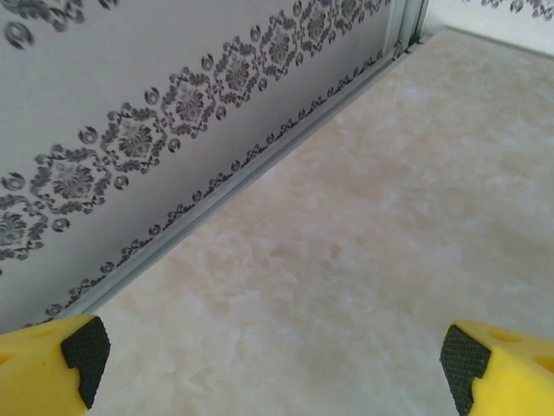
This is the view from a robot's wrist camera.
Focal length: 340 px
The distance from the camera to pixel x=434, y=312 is 25.0 cm.
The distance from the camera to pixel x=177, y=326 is 26.3 cm.
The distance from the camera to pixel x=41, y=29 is 20.0 cm.
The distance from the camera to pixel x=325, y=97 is 46.3 cm.
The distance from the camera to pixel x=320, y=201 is 31.9 cm.
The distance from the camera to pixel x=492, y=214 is 29.2 cm.
